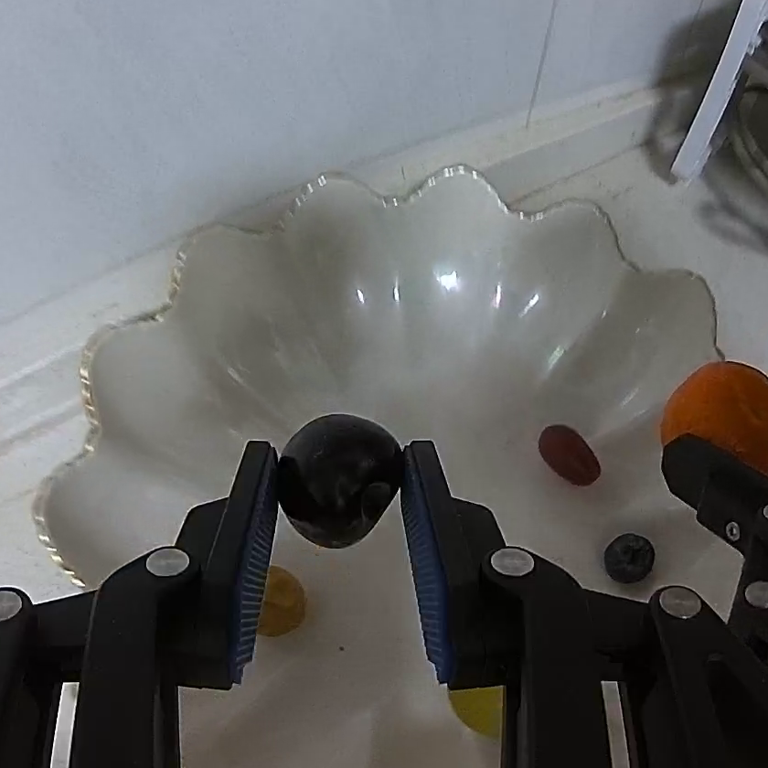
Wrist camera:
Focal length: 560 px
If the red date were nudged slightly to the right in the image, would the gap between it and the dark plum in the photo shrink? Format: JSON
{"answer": "no"}
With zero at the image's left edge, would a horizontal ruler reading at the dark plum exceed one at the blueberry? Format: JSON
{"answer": "no"}
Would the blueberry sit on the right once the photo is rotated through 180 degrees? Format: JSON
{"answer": "no"}
